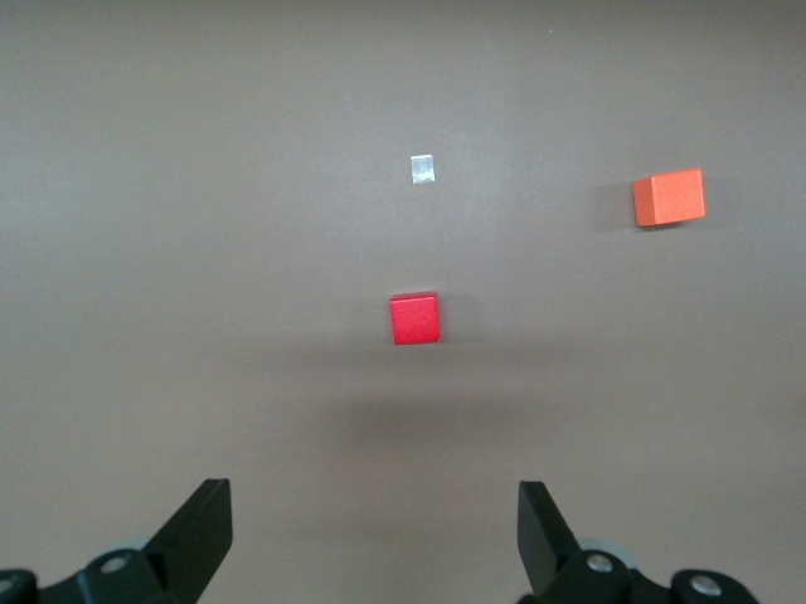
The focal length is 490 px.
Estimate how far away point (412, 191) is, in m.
0.537
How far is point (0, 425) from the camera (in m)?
0.596
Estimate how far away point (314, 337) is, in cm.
56.3
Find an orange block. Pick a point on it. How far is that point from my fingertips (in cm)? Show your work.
Where the fingertips would meet: at (376, 491), depth ≈ 16.4 cm
Orange block: at (670, 195), depth ≈ 48.8 cm
Ahead = object depth - fingertip depth = 48.8 - 16.4 = 32.4 cm
Right of the fingertips ≈ 27.6 cm
Down from the fingertips ≈ -17.5 cm
Total distance = sqrt(ahead^2 + right^2 + down^2) = sqrt(32.4^2 + 27.6^2 + (-17.5)^2) = 46.0 cm
